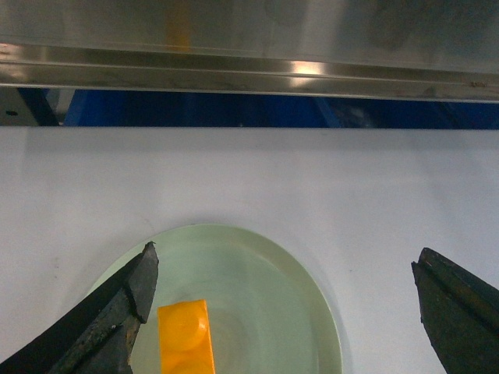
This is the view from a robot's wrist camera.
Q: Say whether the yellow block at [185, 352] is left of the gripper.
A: yes
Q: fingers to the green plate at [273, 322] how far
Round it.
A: 16 cm
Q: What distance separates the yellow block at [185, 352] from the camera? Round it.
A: 16 cm
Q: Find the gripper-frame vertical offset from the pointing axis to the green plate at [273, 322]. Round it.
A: down 13 cm
